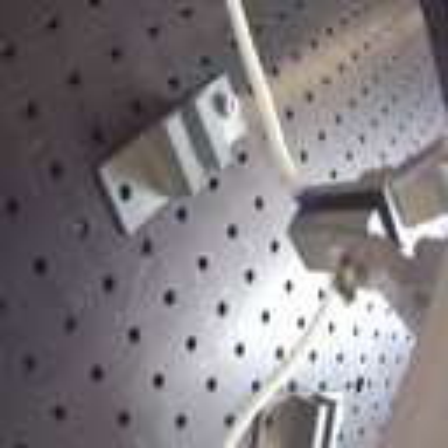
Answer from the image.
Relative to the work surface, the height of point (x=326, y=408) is 3 centimetres.
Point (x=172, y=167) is 2 centimetres above the work surface.
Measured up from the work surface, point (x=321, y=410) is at 3 centimetres.
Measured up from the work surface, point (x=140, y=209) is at 0 centimetres.
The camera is 17 centimetres above the work surface.
